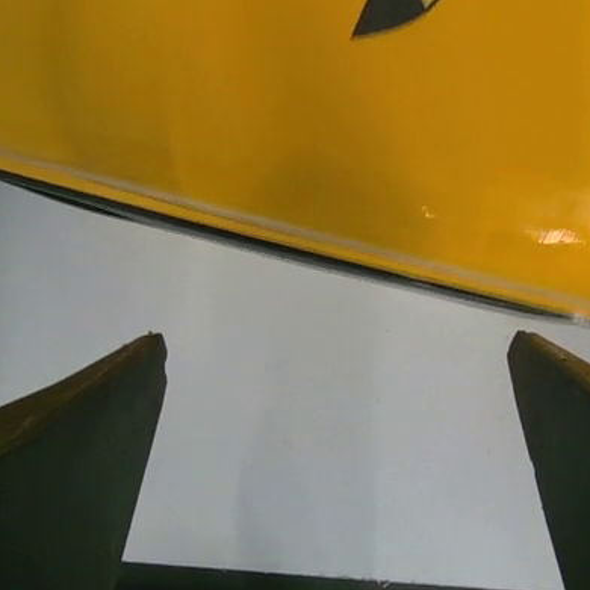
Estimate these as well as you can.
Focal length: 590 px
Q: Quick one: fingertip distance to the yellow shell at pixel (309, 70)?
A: ~7.2 cm
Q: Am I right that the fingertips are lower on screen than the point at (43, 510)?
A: no
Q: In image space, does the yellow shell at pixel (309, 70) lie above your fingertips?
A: yes
